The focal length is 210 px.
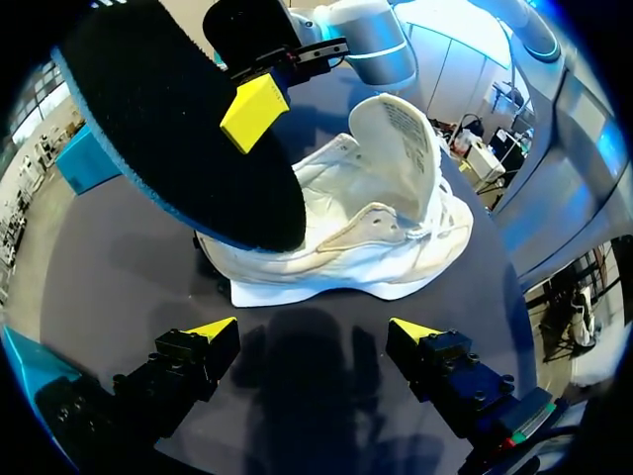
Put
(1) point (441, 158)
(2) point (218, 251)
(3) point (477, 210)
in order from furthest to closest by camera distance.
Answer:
(1) point (441, 158) > (3) point (477, 210) > (2) point (218, 251)

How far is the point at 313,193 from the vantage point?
0.181 meters

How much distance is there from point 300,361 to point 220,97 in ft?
0.663

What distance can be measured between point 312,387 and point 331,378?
20 millimetres

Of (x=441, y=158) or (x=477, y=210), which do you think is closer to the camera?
(x=477, y=210)

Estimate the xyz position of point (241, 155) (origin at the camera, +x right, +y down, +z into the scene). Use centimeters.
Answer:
(-3.4, -4.1, 8.8)

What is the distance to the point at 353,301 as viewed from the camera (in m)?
0.201

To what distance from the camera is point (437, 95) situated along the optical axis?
5.293ft

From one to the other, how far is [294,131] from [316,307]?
0.317 metres

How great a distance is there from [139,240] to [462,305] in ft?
1.422

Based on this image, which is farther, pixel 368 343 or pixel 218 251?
pixel 368 343

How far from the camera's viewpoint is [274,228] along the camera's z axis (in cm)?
10.7

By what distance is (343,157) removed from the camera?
15.3 centimetres

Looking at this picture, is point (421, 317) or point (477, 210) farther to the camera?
point (477, 210)

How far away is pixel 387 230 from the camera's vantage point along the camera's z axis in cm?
12.4

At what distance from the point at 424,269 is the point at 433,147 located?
0.434 ft

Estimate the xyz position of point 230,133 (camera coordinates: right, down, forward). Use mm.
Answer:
(-37, -48, 78)

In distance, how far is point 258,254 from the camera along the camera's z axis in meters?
0.125

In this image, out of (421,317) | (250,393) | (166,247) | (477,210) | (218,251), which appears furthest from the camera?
(477,210)

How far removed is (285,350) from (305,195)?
0.142 m

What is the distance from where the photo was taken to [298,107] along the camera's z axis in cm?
41.4

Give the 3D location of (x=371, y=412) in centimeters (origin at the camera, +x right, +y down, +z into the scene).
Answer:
(5.3, 15.9, 14.3)

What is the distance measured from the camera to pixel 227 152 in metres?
0.079
